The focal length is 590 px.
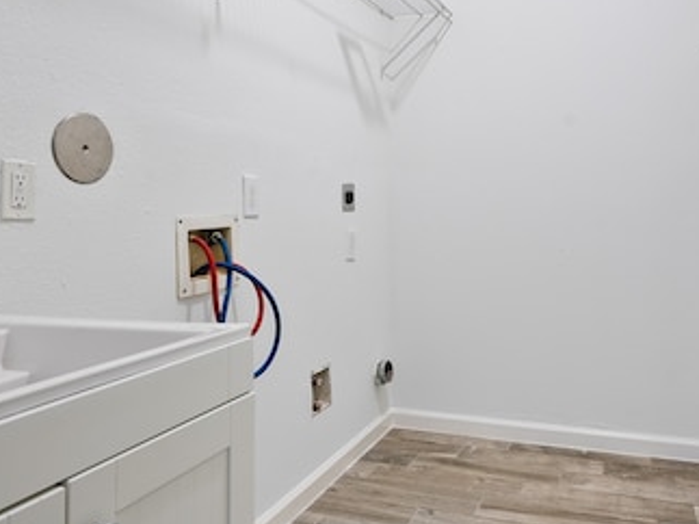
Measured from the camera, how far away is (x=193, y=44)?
5.29ft

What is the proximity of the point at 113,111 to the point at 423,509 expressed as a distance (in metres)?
1.61

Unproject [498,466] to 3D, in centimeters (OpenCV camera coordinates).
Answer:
(62, 82, 243)

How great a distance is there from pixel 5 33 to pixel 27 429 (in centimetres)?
80

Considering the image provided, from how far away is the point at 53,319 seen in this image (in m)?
1.18

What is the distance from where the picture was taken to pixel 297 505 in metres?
2.16

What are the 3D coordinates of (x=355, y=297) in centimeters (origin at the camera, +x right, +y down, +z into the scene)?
(5, 14, 256)

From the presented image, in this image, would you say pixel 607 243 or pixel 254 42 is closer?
pixel 254 42

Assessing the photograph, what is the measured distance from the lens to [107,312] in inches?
55.8

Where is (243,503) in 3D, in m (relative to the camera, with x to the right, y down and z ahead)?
(-0.17, 0.40, 1.08)

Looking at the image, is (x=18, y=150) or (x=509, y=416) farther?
(x=509, y=416)

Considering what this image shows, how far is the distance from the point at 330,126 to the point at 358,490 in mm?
1372

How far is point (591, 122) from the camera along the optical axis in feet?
7.89

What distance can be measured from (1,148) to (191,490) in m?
0.71

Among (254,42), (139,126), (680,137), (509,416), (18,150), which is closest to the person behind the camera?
(18,150)

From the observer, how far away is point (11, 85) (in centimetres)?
118

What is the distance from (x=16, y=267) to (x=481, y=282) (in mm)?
1920

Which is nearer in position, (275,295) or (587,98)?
(275,295)

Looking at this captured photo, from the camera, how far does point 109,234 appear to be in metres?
1.40

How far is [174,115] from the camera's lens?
5.12 feet

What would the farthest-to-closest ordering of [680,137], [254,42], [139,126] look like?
[680,137]
[254,42]
[139,126]

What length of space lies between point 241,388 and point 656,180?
6.57 feet

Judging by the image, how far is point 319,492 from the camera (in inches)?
90.4
